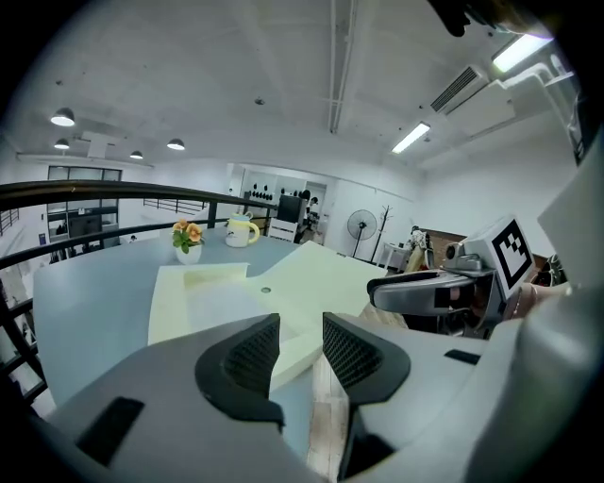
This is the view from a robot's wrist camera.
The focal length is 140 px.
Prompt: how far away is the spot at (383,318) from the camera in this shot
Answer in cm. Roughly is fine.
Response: 155 centimeters

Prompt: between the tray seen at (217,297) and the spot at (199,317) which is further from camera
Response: The tray seen at (217,297)

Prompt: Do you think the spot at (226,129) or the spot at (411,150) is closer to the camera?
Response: The spot at (411,150)

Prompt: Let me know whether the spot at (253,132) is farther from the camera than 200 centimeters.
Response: Yes

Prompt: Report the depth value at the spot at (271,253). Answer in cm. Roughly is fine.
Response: 75 centimeters

